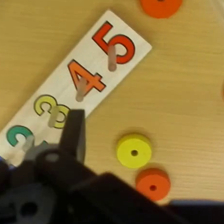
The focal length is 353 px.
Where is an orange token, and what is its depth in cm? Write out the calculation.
Location: (154, 182)
Edges: (139, 172), (168, 192)
Span in pixels = sqrt((168 - 139)**2 + (192 - 172)**2) = 35 px
Real span ~ 3.8 cm
Depth = focal length * real span / span in pixels = 353 * 3.8 / 35 = 38.3 cm
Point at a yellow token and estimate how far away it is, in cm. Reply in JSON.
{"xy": [133, 151], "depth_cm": 36.5}
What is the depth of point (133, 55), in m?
0.32
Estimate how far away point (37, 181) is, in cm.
11.0
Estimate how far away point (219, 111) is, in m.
0.35
